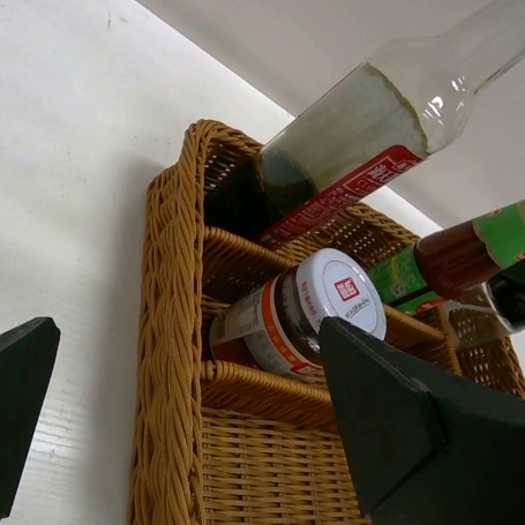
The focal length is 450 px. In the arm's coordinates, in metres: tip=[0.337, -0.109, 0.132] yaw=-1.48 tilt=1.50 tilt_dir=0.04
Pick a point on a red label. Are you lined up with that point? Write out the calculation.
Red label: at (395, 160)
Going straight down, the gripper lands at: (56, 417)
Gap right in the image: about 0.102 m
Gap up in the image: about 0.113 m
Image right, in the arm's axes = (cos(yaw), sin(yaw)) = (cos(-1.48), sin(-1.48)) = (0.091, -0.996)
Image up, in the arm's axes = (-sin(yaw), cos(yaw)) = (0.996, 0.091)
Move = gap right * image right + gap up * image up = 0.102 * (0.091, -0.996) + 0.113 * (0.996, 0.091) = (0.122, -0.091) m
Target = tip + move = (0.337, -0.109) + (0.122, -0.091) = (0.459, -0.200) m
Length of the move = sqrt(0.122^2 + (-0.091)^2) = 0.152 m
Lined up (within 0.02 m)? 0.152 >= 0.02, so no
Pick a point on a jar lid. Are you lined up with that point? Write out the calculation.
Jar lid: at (336, 289)
Going straight down, the gripper lands at: (56, 417)
Gap right in the image: about 0.103 m
Gap up in the image: about 0.061 m
Image right, in the arm's axes = (cos(yaw), sin(yaw)) = (cos(-1.48), sin(-1.48)) = (0.091, -0.996)
Image up, in the arm's axes = (-sin(yaw), cos(yaw)) = (0.996, 0.091)
Move = gap right * image right + gap up * image up = 0.103 * (0.091, -0.996) + 0.061 * (0.996, 0.091) = (0.070, -0.097) m
Target = tip + move = (0.337, -0.109) + (0.070, -0.097) = (0.407, -0.206) m
Length of the move = sqrt(0.070^2 + (-0.097)^2) = 0.120 m
Lined up (within 0.02 m)? 0.120 >= 0.02, so no
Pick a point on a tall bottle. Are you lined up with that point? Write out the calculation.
Tall bottle: at (399, 109)
Going straight down, the gripper lands at: (56, 417)
Gap right in the image: about 0.088 m
Gap up in the image: about 0.127 m
Image right, in the arm's axes = (cos(yaw), sin(yaw)) = (cos(-1.48), sin(-1.48)) = (0.091, -0.996)
Image up, in the arm's axes = (-sin(yaw), cos(yaw)) = (0.996, 0.091)
Move = gap right * image right + gap up * image up = 0.088 * (0.091, -0.996) + 0.127 * (0.996, 0.091) = (0.134, -0.076) m
Target = tip + move = (0.337, -0.109) + (0.134, -0.076) = (0.471, -0.185) m
Length of the move = sqrt(0.134^2 + (-0.076)^2) = 0.154 m
Lined up (within 0.02 m)? 0.154 >= 0.02, so no
